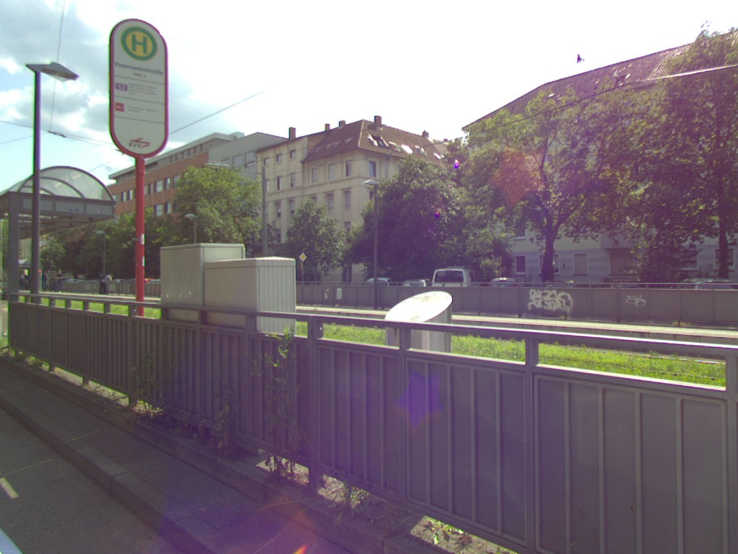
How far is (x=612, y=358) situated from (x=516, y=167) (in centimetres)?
1843

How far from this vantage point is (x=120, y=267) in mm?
69198

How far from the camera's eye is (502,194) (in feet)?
85.3

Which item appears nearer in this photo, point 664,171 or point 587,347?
point 587,347

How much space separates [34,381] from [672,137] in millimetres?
23367

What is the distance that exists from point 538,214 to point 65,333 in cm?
2416

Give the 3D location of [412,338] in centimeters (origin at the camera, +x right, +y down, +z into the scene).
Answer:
(105, 139, 1262)

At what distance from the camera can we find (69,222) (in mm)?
11061

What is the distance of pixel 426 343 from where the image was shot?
38.6 feet

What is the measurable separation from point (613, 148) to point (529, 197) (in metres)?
4.80

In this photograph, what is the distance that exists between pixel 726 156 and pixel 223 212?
157 ft

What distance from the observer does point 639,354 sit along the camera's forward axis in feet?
30.9

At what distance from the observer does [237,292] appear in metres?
3.81

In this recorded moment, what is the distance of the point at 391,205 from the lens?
33.4m

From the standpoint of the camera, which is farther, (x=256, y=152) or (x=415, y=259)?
(x=256, y=152)

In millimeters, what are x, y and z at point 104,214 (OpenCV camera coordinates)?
(-4808, -1121, 10169)

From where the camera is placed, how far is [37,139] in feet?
28.6

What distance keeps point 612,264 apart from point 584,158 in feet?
49.7

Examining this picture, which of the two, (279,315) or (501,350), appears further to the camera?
(501,350)

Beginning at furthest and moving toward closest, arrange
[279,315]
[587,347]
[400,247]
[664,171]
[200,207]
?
[200,207] > [400,247] > [664,171] > [587,347] > [279,315]

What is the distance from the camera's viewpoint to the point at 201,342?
12731mm

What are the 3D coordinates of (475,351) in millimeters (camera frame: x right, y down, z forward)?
(1984, 1344, 9863)

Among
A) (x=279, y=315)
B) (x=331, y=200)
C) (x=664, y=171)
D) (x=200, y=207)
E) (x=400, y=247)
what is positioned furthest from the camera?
(x=331, y=200)
